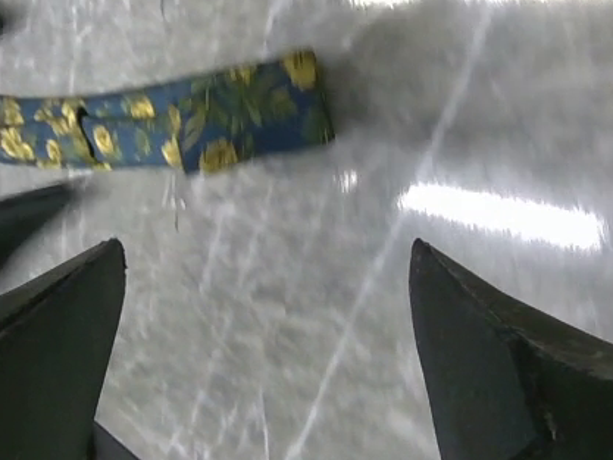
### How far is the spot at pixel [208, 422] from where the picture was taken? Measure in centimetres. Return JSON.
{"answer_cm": 42.2}

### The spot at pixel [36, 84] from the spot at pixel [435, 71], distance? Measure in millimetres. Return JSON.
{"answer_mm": 376}

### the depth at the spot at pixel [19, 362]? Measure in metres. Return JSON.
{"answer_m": 0.092}

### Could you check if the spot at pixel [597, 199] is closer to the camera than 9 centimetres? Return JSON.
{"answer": false}

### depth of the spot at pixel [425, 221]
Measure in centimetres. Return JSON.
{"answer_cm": 25.5}

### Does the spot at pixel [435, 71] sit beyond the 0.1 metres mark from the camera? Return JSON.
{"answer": true}

